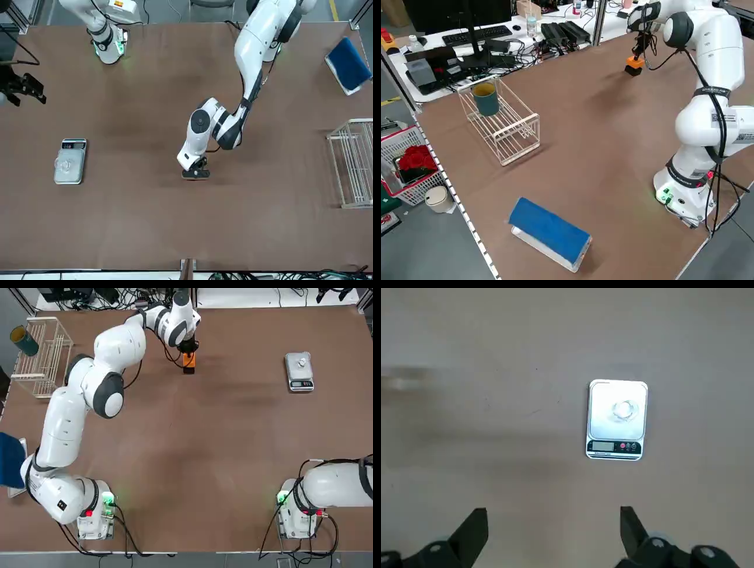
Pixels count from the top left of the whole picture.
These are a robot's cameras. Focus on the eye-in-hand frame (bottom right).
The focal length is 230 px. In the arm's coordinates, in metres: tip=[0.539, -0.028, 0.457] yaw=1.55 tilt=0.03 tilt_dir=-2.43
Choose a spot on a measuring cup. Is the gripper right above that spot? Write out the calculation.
Measuring cup: at (626, 410)
Going straight down, the gripper lands at: (569, 433)
Gap right in the image: about 0.143 m
Gap up in the image: about 0.062 m
Image right, in the arm's axes = (cos(yaw), sin(yaw)) = (cos(1.55), sin(1.55)) = (0.021, 1.000)
Image up, in the arm's axes = (-sin(yaw), cos(yaw)) = (-1.000, 0.021)
Move = gap right * image right + gap up * image up = 0.143 * (0.021, 1.000) + 0.062 * (-1.000, 0.021) = (-0.059, 0.144) m
New position = tip + move = (0.539, -0.028) + (-0.059, 0.144) = (0.480, 0.116) m
Distance to move = sqrt((-0.059)^2 + 0.144^2) = 0.156 m
Lined up (within 0.02 m)? 0.156 >= 0.02, so no
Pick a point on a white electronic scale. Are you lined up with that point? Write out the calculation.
White electronic scale: at (605, 420)
Going straight down, the gripper lands at: (569, 433)
Gap right in the image: about 0.091 m
Gap up in the image: about 0.038 m
Image right, in the arm's axes = (cos(yaw), sin(yaw)) = (cos(1.55), sin(1.55)) = (0.021, 1.000)
Image up, in the arm's axes = (-sin(yaw), cos(yaw)) = (-1.000, 0.021)
Move = gap right * image right + gap up * image up = 0.091 * (0.021, 1.000) + 0.038 * (-1.000, 0.021) = (-0.036, 0.092) m
New position = tip + move = (0.539, -0.028) + (-0.036, 0.092) = (0.503, 0.064) m
Distance to move = sqrt((-0.036)^2 + 0.092^2) = 0.099 m
Lined up (within 0.02 m)? 0.099 >= 0.02, so no
